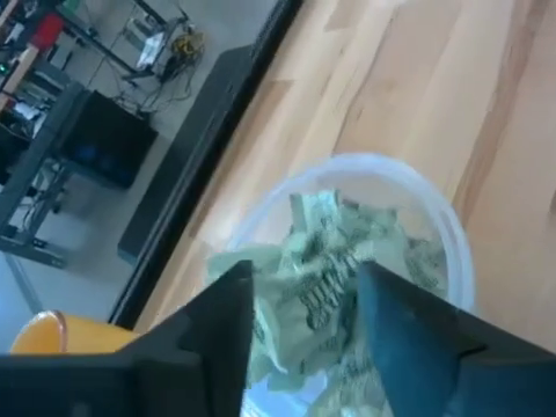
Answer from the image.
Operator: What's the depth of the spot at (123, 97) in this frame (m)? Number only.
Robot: 3.081
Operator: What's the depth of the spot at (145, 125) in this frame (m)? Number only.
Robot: 2.607
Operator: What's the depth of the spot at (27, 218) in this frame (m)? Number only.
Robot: 2.830
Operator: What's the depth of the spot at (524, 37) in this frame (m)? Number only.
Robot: 0.223
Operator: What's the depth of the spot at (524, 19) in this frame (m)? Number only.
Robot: 0.228
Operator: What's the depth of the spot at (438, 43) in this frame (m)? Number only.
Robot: 0.262
